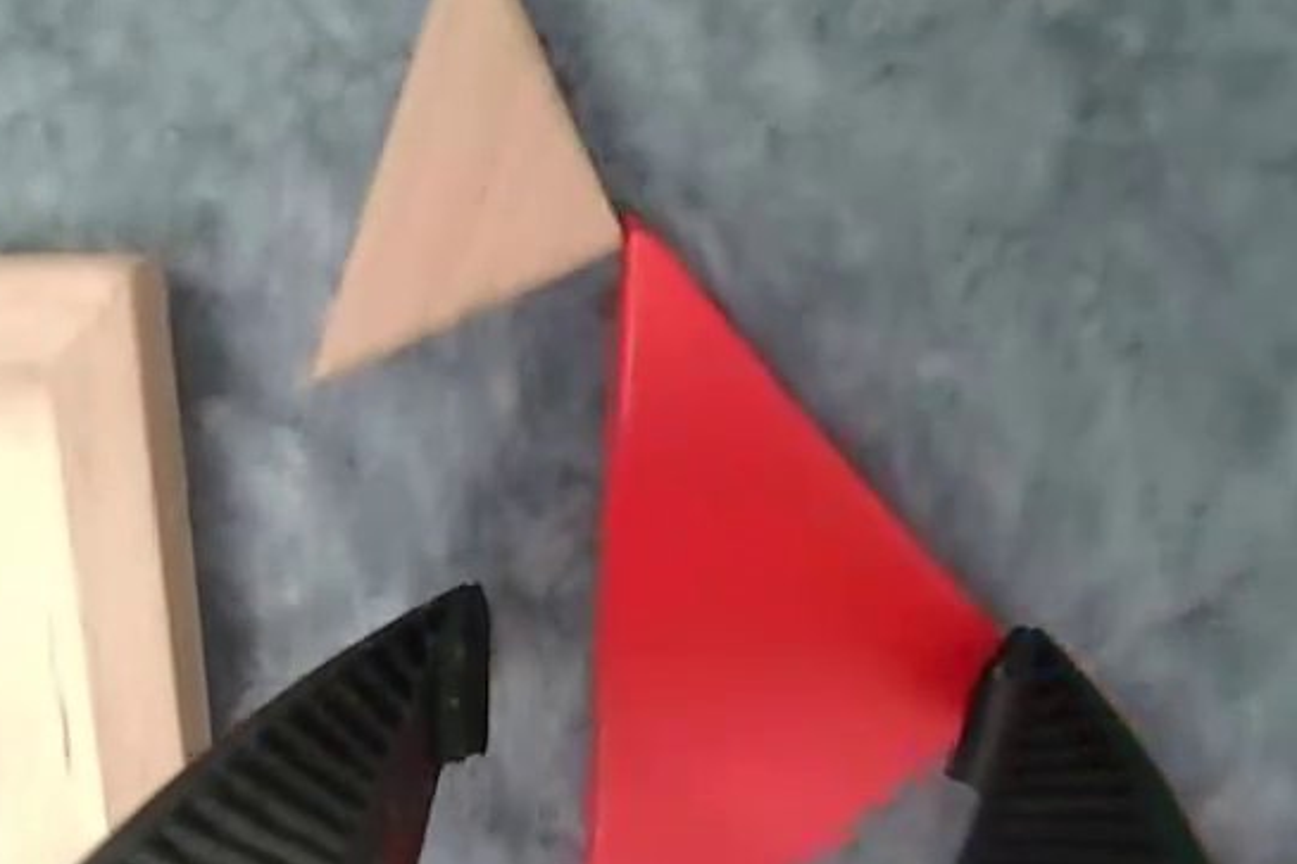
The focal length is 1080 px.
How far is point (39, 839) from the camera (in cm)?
13.3
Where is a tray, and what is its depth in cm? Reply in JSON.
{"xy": [134, 477], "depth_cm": 11.3}
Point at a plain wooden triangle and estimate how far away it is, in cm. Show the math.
Position in the image: (470, 179)
Endpoints: (389, 135), (613, 208)
Span in pixels = √((613 - 389)² + (208 - 135)²) = 236 px
Actual span ≈ 2.4 cm
Depth = focal length · actual span / span in pixels = 1080 · 2.4 / 236 = 11.0 cm
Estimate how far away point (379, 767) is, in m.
0.10
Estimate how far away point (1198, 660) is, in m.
0.13
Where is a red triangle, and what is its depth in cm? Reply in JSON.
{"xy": [736, 617], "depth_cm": 11.8}
